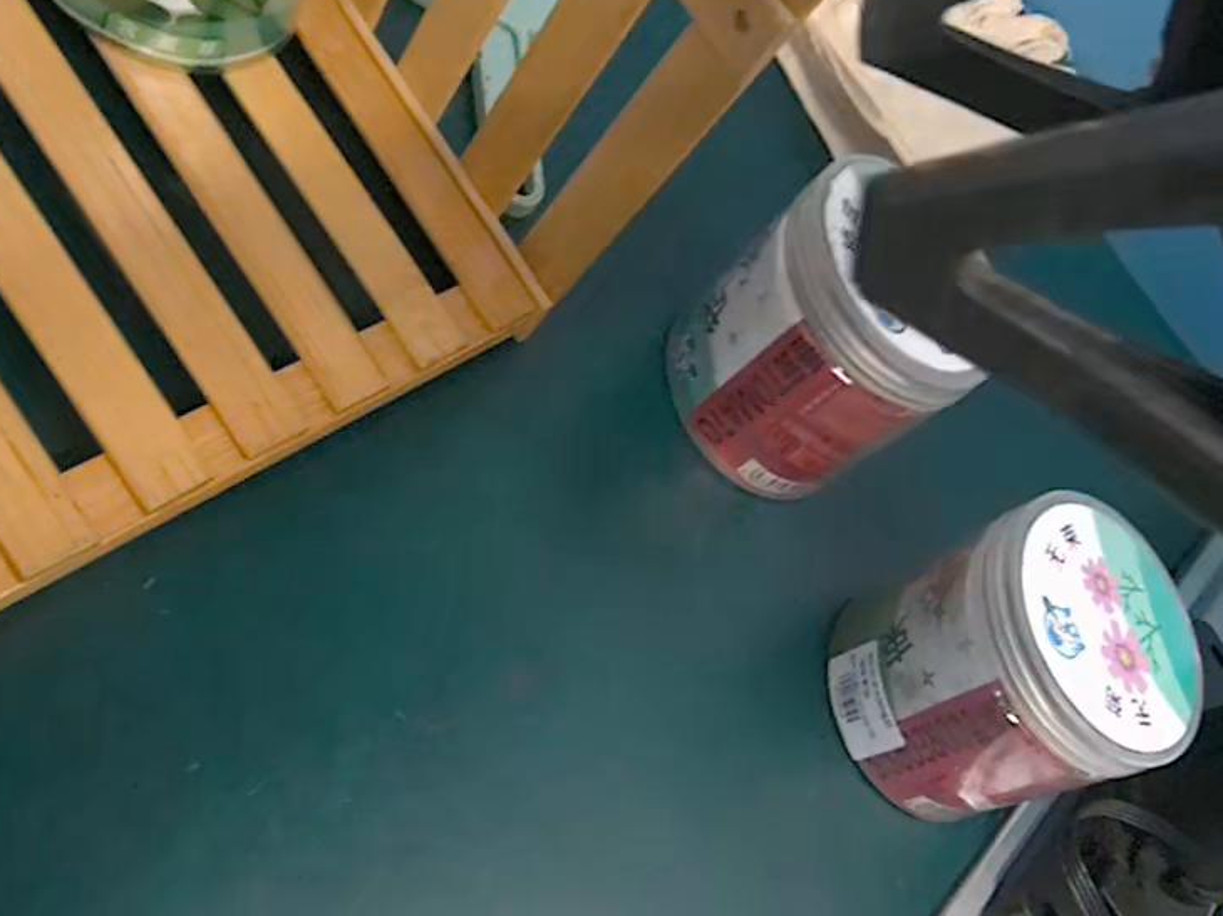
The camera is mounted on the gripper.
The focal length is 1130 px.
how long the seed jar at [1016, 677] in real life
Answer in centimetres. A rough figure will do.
It's about 11 centimetres long.
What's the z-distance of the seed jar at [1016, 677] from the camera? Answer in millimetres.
Somewhere near 327 millimetres.
